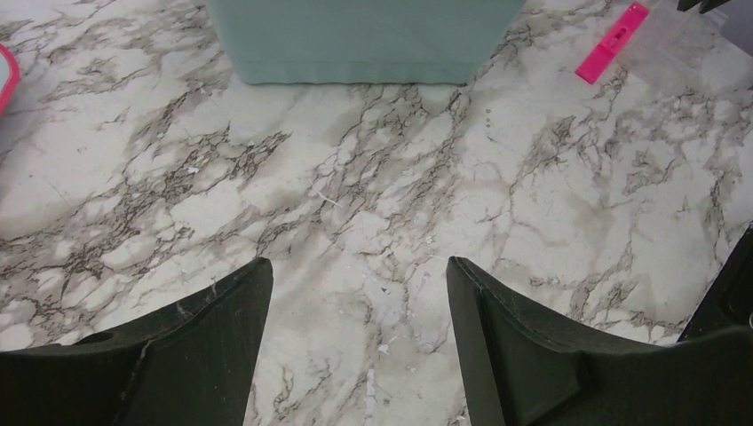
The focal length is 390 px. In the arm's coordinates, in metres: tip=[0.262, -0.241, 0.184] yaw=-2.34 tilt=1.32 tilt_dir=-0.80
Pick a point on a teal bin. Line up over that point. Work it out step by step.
Teal bin: at (294, 40)
Where the gripper would land: (342, 333)
Error right in the picture ≈ -0.053 m
Error up in the picture ≈ 0.224 m
Picture right, in the arm's axes = (cos(yaw), sin(yaw)) = (cos(-2.34), sin(-2.34)) = (-0.696, -0.718)
Picture up, in the arm's axes = (-sin(yaw), cos(yaw)) = (0.718, -0.696)
Move = error right * picture right + error up * picture up = -0.053 * (-0.696, -0.718) + 0.224 * (0.718, -0.696) = (0.198, -0.118) m
Goal = tip + move = (0.262, -0.241) + (0.198, -0.118) = (0.460, -0.359) m
Distance to move = sqrt(0.198^2 + (-0.118)^2) = 0.230 m
Lined up already (within 0.02 m)? 0.230 >= 0.02, so no
